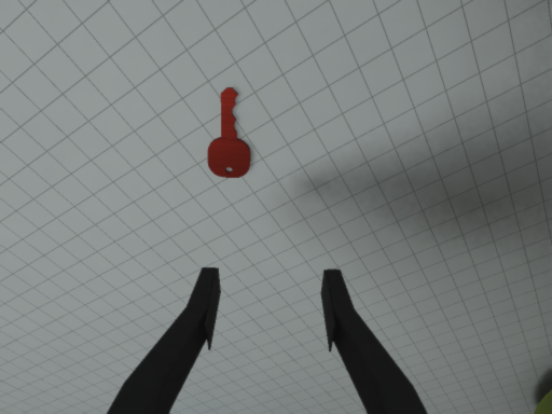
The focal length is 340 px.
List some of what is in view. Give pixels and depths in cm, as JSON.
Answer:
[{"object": "key", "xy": [229, 142], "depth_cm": 18.9}]

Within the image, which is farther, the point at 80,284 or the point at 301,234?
the point at 80,284

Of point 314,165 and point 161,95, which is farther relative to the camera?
point 314,165

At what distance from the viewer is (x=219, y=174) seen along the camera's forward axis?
200 millimetres

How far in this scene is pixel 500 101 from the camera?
0.180 meters

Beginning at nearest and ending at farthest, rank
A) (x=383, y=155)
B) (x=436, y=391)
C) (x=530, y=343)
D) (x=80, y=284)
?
(x=383, y=155) → (x=80, y=284) → (x=530, y=343) → (x=436, y=391)

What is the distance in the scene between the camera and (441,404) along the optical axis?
1.187ft

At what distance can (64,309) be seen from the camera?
27.0 centimetres

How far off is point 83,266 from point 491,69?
0.280 m

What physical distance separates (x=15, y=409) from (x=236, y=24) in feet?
1.441

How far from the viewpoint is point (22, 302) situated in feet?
0.869

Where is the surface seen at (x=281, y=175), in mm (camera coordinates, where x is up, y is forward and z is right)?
(19, 204, 4)

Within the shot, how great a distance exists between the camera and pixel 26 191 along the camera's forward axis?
20.8 centimetres

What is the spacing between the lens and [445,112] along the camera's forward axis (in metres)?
0.183

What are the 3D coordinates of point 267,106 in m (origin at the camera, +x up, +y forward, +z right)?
(0.053, 0.180, -0.004)

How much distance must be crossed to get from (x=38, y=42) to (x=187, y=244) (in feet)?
0.447

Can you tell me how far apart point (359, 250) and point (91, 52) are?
196 millimetres

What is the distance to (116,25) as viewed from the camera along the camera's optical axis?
0.520ft
